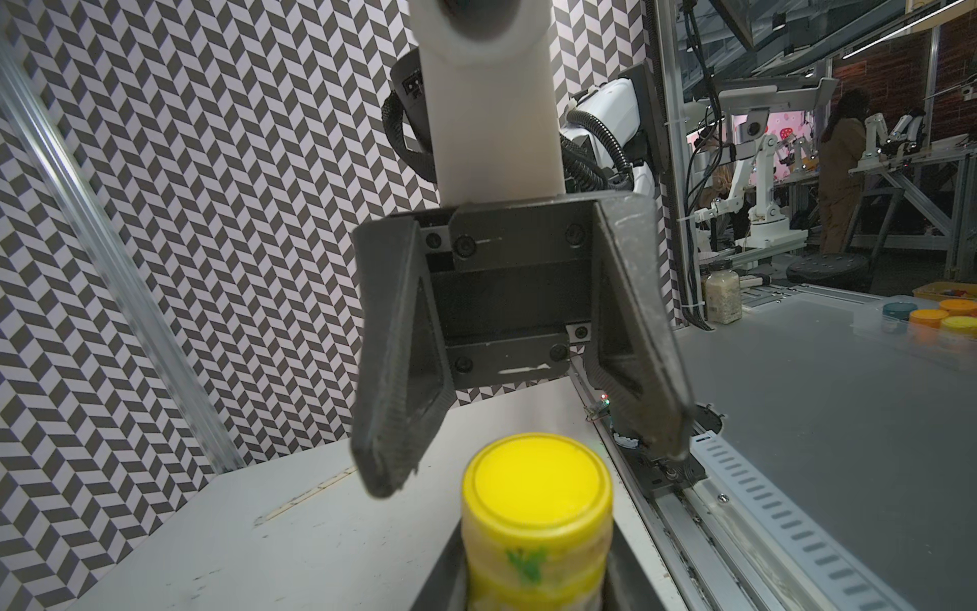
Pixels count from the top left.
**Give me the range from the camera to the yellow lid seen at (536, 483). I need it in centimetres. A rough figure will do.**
7

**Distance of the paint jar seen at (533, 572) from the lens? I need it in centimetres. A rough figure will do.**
6

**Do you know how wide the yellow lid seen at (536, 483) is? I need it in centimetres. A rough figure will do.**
3

